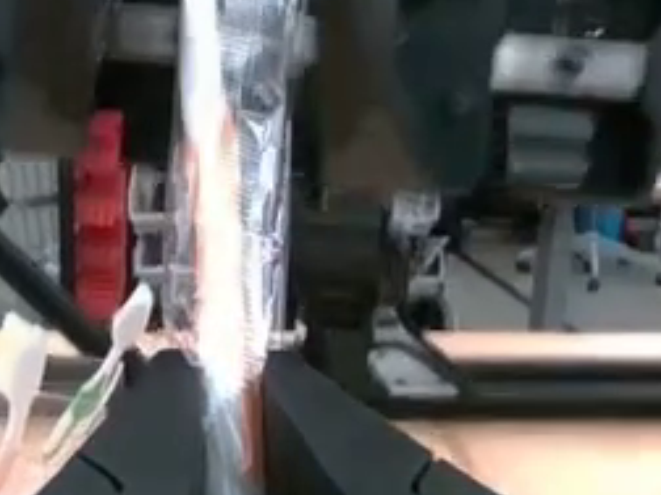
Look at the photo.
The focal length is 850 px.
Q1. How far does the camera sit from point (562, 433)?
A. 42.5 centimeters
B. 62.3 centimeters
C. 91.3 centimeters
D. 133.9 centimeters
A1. B

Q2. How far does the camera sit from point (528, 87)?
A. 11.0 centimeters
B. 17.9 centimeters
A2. B

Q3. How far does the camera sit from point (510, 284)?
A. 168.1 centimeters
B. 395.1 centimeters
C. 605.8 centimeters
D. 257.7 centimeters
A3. B

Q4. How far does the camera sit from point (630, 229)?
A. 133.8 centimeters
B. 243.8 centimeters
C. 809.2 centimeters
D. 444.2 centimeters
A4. D

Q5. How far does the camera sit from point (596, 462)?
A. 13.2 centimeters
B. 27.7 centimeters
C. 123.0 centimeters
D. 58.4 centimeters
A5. D

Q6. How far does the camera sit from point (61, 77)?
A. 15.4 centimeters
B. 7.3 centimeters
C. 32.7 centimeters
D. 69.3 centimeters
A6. A

